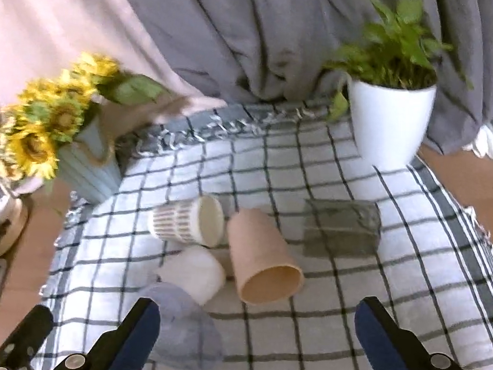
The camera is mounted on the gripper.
Which way should the wrist camera pan, left or right, to push the white plant pot @ <389, 118> out of the image soonest?
a) left
b) right
Answer: a
Does a rightward nudge carry the white plant pot @ <389, 118> away from the centre or toward the centre of the image?
a) away from the centre
b) toward the centre
Answer: a
